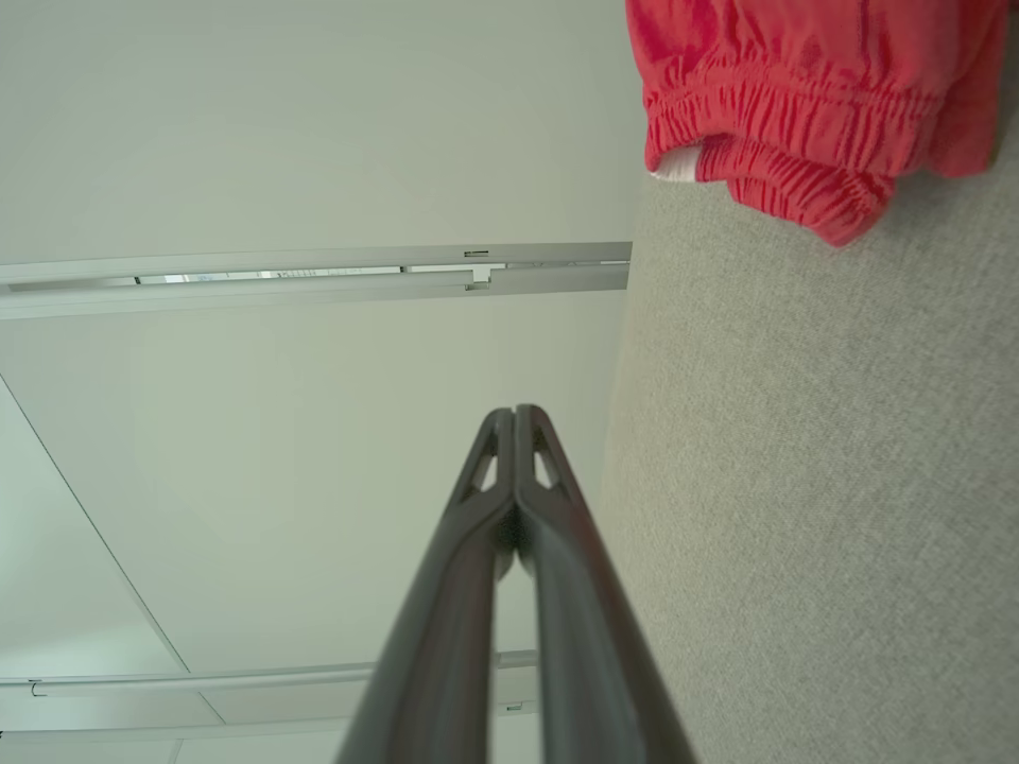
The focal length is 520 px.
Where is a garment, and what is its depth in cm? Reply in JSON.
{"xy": [816, 97], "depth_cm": 12.2}
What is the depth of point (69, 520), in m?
0.919
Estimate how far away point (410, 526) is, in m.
1.029
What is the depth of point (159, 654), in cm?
118.1
